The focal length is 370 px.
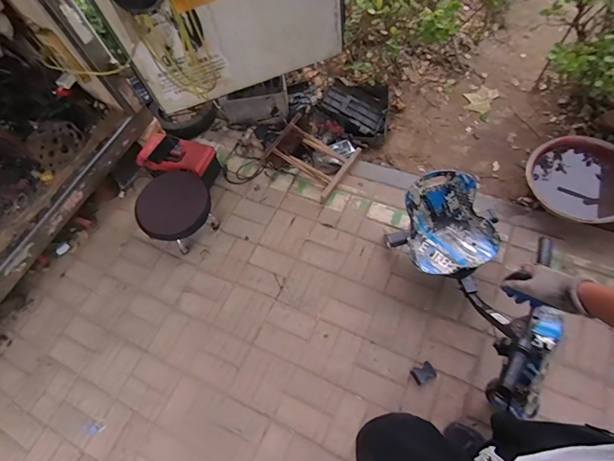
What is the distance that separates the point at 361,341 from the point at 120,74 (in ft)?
4.70

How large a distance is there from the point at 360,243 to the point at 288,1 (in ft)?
3.16

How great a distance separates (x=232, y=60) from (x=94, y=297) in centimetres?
115.8

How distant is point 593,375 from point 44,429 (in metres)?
1.95

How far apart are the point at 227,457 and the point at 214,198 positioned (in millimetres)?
1037

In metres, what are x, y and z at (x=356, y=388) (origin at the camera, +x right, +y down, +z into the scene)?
(0.173, 0.558, 1.317)

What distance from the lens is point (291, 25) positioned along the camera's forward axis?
4.819 feet

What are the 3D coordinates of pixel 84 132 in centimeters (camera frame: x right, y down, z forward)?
(-94.2, -41.4, 158.0)

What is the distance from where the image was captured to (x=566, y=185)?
1.79 m

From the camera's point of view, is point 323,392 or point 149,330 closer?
point 323,392

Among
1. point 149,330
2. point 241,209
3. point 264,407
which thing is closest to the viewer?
point 264,407

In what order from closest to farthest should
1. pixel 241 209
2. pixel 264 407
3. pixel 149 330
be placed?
pixel 264 407 → pixel 149 330 → pixel 241 209

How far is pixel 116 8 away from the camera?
1.16m

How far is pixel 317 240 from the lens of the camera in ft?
5.21

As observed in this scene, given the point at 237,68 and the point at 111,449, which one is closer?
the point at 111,449

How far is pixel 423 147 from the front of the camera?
1751 mm

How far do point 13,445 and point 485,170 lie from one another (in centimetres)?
216.2

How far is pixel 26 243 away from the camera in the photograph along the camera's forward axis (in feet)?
4.77

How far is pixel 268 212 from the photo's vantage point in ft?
5.58

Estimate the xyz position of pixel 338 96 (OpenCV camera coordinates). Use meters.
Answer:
(0.150, -0.644, 1.801)

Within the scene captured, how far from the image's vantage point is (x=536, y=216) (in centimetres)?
149.0

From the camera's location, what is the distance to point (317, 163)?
1.76 m

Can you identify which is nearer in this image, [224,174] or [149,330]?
[149,330]
